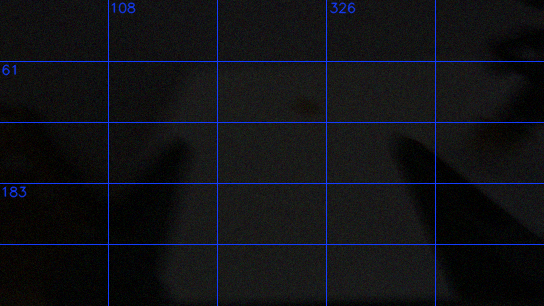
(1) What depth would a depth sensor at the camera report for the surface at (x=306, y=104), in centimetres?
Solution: The depth is 55.2 cm.
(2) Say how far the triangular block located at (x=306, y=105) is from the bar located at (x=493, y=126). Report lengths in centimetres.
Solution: Straight line: 30.8 cm.
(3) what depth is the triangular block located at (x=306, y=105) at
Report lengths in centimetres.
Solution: It's about 55.1 cm away.
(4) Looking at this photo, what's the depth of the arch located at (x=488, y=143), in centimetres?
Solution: That's 42.5 cm.
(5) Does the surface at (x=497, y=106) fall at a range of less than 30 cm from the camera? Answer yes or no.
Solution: No
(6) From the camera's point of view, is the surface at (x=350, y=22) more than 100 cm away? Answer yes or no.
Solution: No
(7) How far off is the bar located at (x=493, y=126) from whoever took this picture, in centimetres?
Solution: The camera is 41.3 cm from the bar located at (x=493, y=126).
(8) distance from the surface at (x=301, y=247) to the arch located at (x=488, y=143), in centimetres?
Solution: Somewhere around 34.1 cm.
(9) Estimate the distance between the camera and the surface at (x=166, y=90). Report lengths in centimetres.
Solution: The depth is 78.9 cm.
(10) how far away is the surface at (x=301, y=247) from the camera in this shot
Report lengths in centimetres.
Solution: Approximately 34.1 cm.
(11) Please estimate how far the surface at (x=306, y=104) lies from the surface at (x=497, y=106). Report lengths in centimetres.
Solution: Close to 37.8 cm.
